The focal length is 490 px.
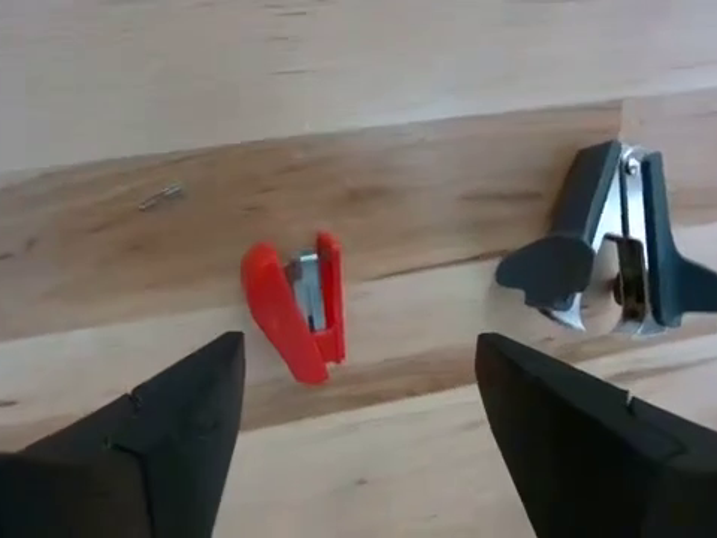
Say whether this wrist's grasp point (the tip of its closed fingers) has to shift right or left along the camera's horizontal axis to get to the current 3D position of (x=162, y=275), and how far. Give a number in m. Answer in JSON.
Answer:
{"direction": "left", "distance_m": 0.054}

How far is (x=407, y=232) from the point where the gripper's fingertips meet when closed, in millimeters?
48

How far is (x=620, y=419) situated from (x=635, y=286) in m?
0.094

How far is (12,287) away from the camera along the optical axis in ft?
0.391

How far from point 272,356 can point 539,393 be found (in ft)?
0.282

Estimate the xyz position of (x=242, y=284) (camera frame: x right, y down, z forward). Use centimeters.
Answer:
(-3.3, 0.4, 13.4)

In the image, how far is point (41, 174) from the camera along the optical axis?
0.113 meters

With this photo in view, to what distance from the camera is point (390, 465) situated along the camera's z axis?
17.2cm

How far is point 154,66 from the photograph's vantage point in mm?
112

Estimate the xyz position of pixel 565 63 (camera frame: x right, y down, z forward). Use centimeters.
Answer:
(5.7, -5.7, 14.0)

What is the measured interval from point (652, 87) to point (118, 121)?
15.0 centimetres

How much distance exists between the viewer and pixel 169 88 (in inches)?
4.52

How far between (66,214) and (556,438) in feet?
0.392

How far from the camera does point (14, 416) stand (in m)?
0.130

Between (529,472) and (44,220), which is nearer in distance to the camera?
(529,472)

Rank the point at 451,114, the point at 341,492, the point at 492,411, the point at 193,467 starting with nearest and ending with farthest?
the point at 193,467
the point at 492,411
the point at 451,114
the point at 341,492

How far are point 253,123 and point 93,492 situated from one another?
9.9 cm

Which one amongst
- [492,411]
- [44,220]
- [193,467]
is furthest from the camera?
[44,220]

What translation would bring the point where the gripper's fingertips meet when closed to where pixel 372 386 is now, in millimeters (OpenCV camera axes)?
(4, 18, 49)

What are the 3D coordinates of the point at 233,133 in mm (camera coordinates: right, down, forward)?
(-32, -35, 122)

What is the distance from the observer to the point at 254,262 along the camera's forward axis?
126mm

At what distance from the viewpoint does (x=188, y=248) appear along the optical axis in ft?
0.421

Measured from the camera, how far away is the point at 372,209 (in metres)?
0.139

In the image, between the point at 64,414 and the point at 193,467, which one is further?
the point at 64,414

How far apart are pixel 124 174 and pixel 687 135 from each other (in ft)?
0.548

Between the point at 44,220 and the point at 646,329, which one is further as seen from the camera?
the point at 646,329

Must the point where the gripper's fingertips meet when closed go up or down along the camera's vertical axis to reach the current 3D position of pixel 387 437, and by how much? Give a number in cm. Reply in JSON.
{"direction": "down", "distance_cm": 3.8}
